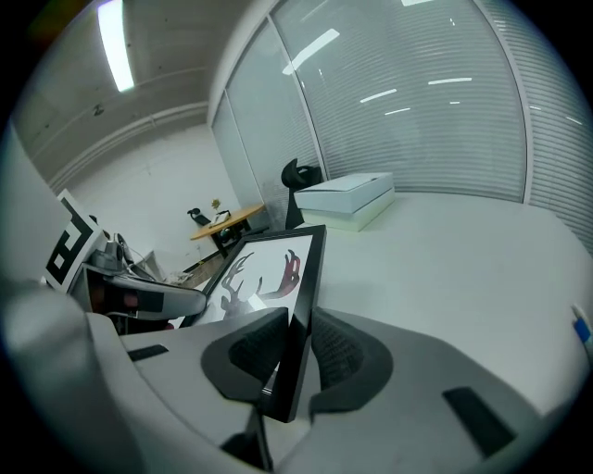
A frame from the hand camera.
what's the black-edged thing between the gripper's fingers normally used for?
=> framing and displaying a picture
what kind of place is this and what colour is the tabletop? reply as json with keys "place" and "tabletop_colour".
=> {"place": "office", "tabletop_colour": "white"}
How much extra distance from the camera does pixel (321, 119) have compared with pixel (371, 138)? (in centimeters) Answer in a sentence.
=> The gap is 12.9 centimeters.
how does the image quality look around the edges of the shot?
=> it's a fisheye view, so the edges look curved and the corners go dark.
